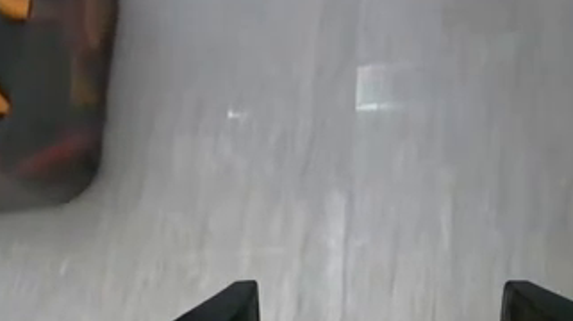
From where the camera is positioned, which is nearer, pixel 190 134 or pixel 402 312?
pixel 402 312

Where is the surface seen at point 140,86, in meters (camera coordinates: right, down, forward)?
(-0.087, -0.043, 0.359)

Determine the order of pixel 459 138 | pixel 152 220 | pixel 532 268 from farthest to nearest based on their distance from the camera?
pixel 152 220 > pixel 459 138 > pixel 532 268

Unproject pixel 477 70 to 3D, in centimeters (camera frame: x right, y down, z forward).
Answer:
(10.2, -4.8, 30.8)

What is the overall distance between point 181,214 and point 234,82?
0.084 metres

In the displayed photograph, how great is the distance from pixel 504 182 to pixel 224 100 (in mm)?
161

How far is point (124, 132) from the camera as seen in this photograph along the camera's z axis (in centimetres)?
34.7

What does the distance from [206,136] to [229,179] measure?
0.104 ft

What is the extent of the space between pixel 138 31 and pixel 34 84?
0.110 metres

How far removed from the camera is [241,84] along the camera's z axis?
1.122 feet

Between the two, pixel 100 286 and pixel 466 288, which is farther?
pixel 100 286

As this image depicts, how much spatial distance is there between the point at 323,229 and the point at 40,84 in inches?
5.97

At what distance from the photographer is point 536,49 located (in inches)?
11.99

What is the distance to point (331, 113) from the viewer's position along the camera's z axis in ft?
1.046

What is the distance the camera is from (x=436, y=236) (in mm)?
274

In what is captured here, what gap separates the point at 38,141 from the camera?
0.285 metres

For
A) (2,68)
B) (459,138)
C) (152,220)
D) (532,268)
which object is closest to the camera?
(532,268)

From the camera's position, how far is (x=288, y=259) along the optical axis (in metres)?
0.288

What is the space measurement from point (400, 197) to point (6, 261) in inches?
8.67

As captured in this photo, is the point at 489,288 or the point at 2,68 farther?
the point at 2,68

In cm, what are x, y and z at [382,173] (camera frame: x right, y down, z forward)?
(5.0, 0.7, 29.6)

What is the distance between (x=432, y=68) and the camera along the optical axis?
31.5cm

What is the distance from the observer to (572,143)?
27.7 cm
